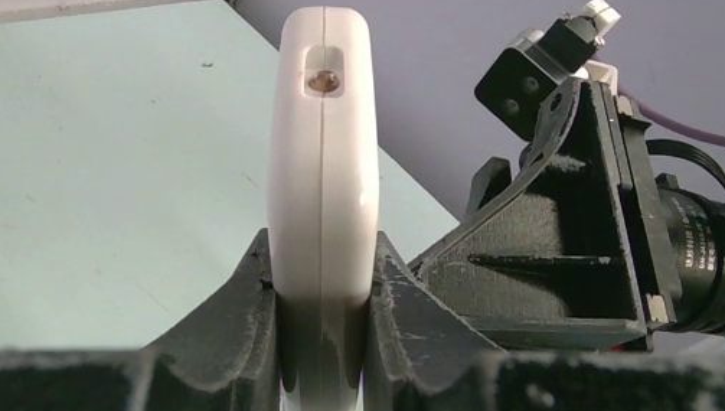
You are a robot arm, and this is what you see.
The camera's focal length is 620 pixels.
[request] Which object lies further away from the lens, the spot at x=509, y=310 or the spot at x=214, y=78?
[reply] spot at x=214, y=78
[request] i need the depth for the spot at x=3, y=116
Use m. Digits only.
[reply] 0.592
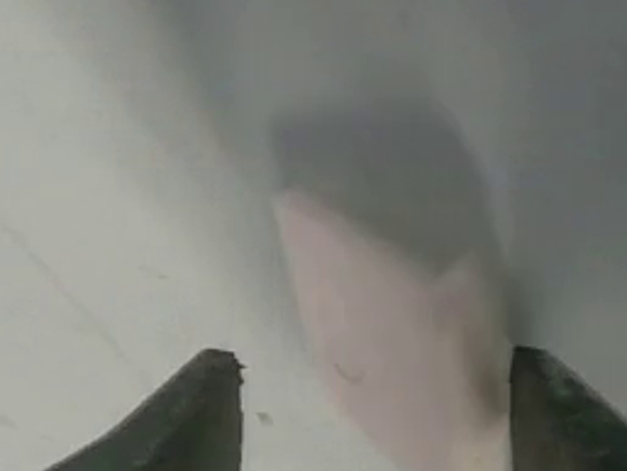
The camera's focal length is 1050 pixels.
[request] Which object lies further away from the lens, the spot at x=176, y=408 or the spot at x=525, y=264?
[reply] spot at x=525, y=264
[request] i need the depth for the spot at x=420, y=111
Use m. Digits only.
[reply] 0.135
